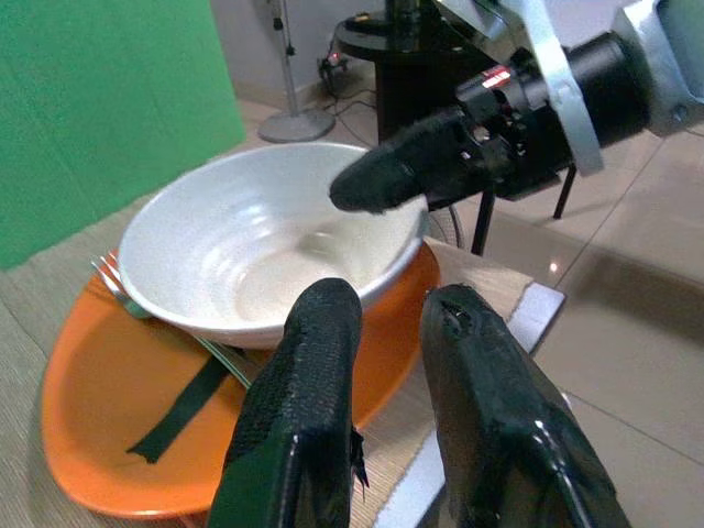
Question: Guess how far the point at <309, 264> is from the lens. Roughly is fine.
Answer: Roughly 285 millimetres.

Question: what depth is the point at <151, 239> at
Roughly is fine.
Answer: 247 millimetres from the camera.

Question: closest to cam between the point at <502, 389> and the point at <127, 112>?
Answer: The point at <502, 389> is closer.

Question: Compute the depth of the point at <433, 134> in camera coordinates. Roughly is fine.
Answer: It's about 181 millimetres away.

Question: Camera-to-point at <107, 362> range? Roughly is fine.
Answer: The camera is 255 millimetres from the point at <107, 362>.

Question: What's the depth of the point at <365, 169> in this frame? Roughly is fine.
Answer: Estimated at 200 millimetres.

Question: Please give distance of the point at <502, 389> from the point at <107, 362>. Roughly is fine.
Answer: 255 millimetres or so.

Question: If you stretched a string from the point at <127, 112> straight to the point at <433, 134>, how long would it be? Roughly is fine.
Answer: Best guess: 296 millimetres.

